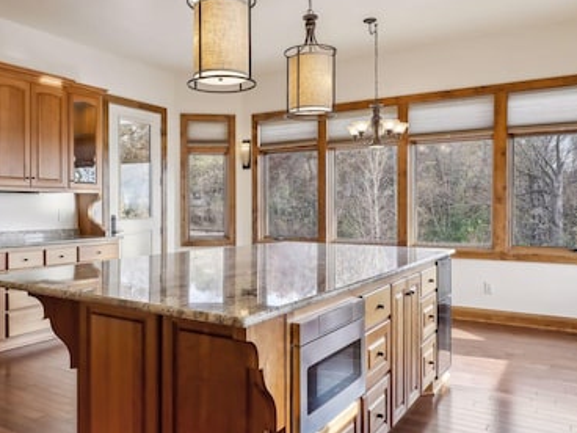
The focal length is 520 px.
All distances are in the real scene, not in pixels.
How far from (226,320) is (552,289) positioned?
483cm

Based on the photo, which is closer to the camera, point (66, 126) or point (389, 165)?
point (66, 126)

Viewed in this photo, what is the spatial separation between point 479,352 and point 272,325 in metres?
3.34

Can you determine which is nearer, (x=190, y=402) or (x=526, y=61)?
(x=190, y=402)

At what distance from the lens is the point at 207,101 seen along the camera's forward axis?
22.0 feet

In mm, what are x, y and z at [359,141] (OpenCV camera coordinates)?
(798, -863, 6186)

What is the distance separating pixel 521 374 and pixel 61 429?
308 cm

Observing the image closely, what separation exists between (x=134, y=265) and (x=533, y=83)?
458 cm

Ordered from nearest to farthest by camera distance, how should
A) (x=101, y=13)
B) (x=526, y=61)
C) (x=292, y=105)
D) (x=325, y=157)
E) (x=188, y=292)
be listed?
(x=188, y=292)
(x=292, y=105)
(x=101, y=13)
(x=526, y=61)
(x=325, y=157)

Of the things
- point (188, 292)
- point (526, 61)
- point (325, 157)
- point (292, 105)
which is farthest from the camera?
point (325, 157)

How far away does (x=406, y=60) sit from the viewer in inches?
234

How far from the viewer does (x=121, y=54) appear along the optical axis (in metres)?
5.71

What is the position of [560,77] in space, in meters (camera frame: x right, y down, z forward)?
(2.54, -1.32, 5.31)

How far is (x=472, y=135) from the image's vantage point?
18.7 ft

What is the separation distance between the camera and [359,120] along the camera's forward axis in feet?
20.4

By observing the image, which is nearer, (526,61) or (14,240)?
(14,240)

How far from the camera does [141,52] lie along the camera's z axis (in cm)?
566

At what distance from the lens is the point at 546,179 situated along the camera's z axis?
5479mm

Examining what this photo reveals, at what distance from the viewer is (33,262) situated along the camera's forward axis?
4124 millimetres

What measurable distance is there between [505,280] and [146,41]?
4.40m

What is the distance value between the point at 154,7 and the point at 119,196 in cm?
228

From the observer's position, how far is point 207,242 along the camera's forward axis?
682 cm

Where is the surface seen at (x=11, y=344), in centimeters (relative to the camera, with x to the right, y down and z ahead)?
(-232, 107, 411)
